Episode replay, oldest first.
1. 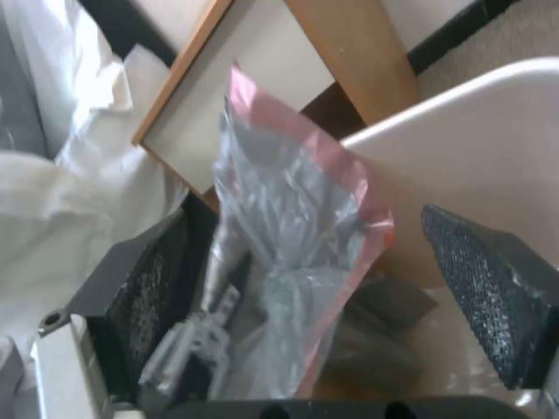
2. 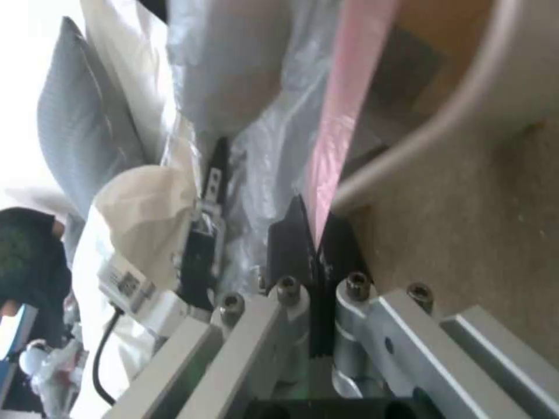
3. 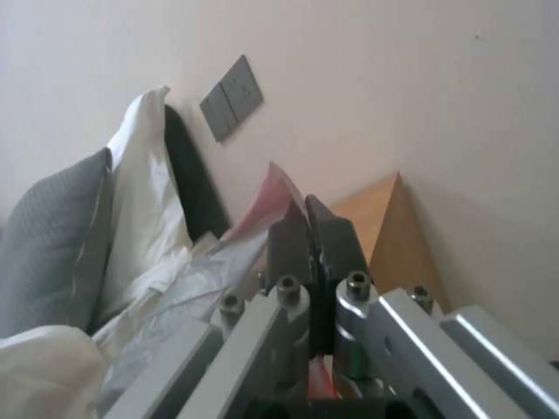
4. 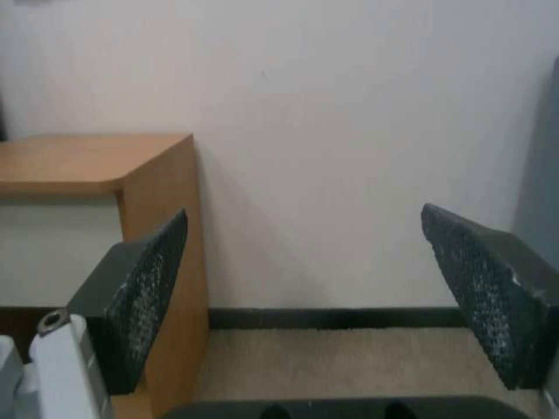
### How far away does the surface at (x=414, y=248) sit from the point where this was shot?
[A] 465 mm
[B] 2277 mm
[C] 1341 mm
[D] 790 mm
D

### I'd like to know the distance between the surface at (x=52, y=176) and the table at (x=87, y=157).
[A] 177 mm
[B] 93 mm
B

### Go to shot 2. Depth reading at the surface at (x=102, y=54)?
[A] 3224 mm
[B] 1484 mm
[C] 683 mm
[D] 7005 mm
C

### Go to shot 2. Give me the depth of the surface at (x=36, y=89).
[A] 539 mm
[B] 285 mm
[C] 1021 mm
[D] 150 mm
C

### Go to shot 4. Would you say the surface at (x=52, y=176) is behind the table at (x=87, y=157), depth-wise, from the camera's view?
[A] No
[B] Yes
A

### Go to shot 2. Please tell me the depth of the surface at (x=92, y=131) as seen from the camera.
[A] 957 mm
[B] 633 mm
B

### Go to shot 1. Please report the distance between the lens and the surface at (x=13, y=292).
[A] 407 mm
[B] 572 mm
A

